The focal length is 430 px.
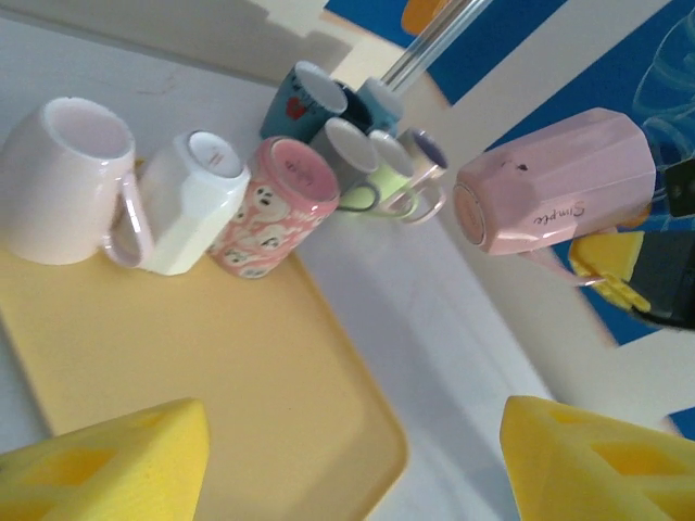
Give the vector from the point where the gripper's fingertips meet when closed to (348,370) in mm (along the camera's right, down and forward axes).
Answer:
(-2, 80, 351)

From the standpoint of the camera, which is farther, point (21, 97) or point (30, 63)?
point (30, 63)

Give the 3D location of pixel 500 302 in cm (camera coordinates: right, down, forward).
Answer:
(29.1, 8.1, 81.7)

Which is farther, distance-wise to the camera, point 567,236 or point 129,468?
point 567,236

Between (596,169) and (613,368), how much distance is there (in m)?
0.586

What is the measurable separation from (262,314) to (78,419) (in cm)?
17.5

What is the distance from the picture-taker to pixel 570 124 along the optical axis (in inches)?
11.38

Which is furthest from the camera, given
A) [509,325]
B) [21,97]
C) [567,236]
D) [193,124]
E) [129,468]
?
[509,325]

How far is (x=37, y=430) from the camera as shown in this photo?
0.829 ft

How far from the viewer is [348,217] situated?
60.9 cm

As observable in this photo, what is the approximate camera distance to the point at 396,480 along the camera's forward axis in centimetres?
39.7

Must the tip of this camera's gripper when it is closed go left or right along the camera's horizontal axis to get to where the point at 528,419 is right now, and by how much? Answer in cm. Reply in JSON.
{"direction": "right", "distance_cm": 3.3}

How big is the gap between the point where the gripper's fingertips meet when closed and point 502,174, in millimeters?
229

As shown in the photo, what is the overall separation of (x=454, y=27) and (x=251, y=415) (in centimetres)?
77.4

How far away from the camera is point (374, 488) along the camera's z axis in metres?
0.385

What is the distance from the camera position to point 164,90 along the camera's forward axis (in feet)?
1.626

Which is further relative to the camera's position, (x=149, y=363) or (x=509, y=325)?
(x=509, y=325)

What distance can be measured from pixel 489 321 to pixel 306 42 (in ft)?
1.805

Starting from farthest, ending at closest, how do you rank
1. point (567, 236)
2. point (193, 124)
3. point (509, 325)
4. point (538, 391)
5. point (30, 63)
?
1. point (509, 325)
2. point (538, 391)
3. point (193, 124)
4. point (30, 63)
5. point (567, 236)

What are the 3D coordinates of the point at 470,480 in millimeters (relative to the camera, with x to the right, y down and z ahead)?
(139, 251, 482)

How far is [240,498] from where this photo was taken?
30.6cm

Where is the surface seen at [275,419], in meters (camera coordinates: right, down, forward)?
(-0.061, 0.135, 0.359)

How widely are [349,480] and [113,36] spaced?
56.1 cm

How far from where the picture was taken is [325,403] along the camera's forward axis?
15.86 inches

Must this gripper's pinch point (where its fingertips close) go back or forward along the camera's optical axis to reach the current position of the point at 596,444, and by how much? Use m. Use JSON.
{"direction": "back", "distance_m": 0.025}

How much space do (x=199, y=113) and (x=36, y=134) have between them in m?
0.286

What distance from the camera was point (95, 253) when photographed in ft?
1.087
